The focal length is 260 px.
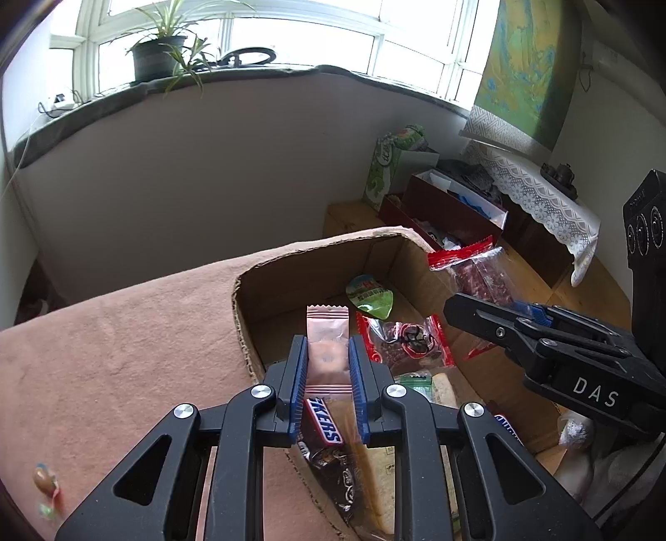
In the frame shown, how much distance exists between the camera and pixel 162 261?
64.9 centimetres

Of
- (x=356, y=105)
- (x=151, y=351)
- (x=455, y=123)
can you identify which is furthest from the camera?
(x=455, y=123)

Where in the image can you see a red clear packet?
[406, 339]

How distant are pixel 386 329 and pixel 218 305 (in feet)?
0.501

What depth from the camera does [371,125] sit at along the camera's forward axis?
68.0 cm

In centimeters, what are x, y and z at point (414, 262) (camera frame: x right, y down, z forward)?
(8.2, -1.3, 23.2)

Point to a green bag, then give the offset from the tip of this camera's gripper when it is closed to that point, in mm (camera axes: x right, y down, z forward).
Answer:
[410,139], offset (249, -453, 539)

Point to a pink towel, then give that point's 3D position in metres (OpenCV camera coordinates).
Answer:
(125, 346), at (-0.186, 0.063, 0.174)

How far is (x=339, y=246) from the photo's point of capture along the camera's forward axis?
21.1cm

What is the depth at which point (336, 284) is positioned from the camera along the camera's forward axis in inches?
9.28

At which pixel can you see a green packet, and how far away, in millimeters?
(371,298), 221 millimeters

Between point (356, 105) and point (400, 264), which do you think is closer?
point (400, 264)

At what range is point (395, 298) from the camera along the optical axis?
0.829ft

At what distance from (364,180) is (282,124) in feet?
1.219

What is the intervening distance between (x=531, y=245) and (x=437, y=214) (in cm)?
83.4

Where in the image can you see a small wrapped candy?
[46,487]

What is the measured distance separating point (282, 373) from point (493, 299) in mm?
116

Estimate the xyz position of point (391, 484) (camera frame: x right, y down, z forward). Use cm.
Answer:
(3.5, 11.4, 10.3)

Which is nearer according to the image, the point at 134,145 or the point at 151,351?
the point at 151,351

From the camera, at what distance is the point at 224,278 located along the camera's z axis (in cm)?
24.7

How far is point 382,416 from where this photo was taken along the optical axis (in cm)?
7.3

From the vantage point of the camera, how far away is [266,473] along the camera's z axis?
0.135 metres

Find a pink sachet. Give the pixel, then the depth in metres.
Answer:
(327, 333), 0.124 metres
